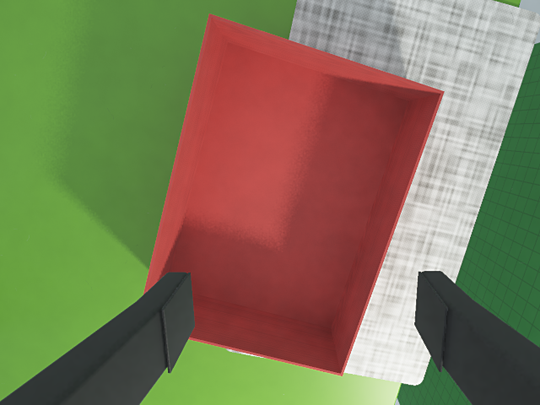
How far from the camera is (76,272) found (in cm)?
42.7

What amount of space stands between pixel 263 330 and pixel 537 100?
779 mm

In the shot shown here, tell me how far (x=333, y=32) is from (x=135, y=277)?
1.113 ft

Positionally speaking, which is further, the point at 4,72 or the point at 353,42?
the point at 4,72

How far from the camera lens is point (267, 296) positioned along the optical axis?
41.7 centimetres

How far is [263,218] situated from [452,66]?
0.255m

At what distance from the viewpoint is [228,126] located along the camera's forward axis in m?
0.382

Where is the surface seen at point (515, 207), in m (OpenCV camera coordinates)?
(0.535, 0.012, 0.745)

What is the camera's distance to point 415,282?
1.343ft

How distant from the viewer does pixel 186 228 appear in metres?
0.405

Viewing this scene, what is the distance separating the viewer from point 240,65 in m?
0.369

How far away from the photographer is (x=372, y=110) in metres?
0.371

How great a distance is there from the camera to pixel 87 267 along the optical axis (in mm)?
425

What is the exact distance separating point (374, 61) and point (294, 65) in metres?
0.082

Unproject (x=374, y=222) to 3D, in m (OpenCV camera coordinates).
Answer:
(0.109, 0.021, 0.369)

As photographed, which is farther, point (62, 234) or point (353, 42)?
point (62, 234)
